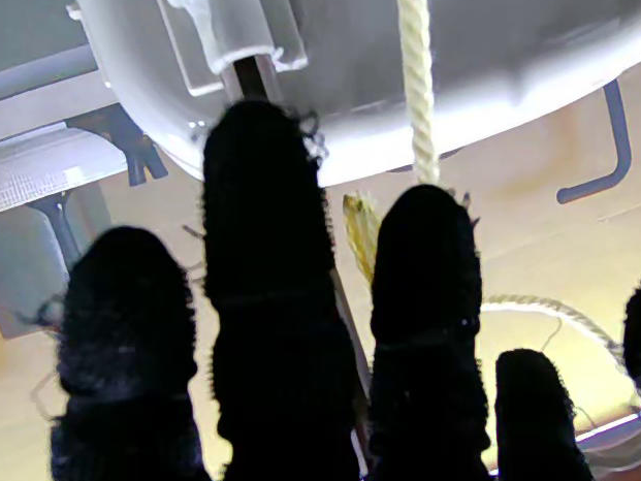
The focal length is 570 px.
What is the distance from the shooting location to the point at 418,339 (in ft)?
0.30

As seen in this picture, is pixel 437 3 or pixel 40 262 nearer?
pixel 437 3

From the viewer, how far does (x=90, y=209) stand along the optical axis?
44.2cm

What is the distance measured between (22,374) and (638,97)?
1.667 ft

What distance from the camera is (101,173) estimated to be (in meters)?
0.44

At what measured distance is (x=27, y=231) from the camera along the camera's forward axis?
17.47 inches

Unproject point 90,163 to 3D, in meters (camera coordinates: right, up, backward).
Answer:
(-0.170, 0.056, -0.442)

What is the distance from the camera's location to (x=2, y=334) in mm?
443

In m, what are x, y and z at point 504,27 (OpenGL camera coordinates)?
(0.055, 0.063, -0.166)

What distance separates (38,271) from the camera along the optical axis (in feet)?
1.46

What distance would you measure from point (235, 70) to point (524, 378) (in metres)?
0.10

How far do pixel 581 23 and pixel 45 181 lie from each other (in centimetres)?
39.6

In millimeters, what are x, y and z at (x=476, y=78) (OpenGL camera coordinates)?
(47, 48, -168)

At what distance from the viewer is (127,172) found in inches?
17.35

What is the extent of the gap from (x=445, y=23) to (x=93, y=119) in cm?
34.2

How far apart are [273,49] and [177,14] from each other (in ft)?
0.08

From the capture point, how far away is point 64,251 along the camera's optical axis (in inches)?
17.45

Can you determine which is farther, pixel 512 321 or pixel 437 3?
pixel 512 321

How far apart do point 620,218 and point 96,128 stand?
1.320 ft

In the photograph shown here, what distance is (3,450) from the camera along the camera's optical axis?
440mm
